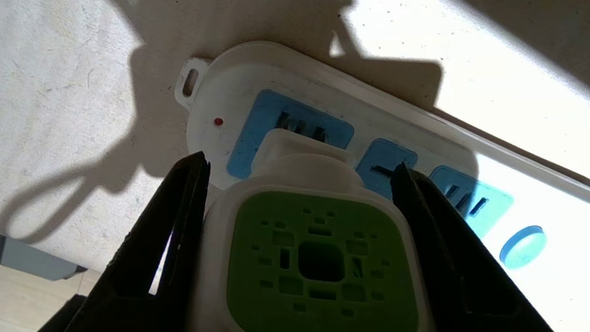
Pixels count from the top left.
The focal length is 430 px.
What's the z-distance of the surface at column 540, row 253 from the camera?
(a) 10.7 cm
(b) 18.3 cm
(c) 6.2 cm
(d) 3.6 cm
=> (b) 18.3 cm
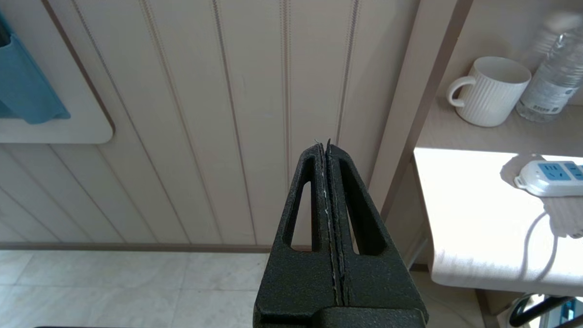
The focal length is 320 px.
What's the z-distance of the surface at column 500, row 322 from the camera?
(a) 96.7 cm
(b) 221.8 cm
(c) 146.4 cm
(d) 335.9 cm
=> (a) 96.7 cm
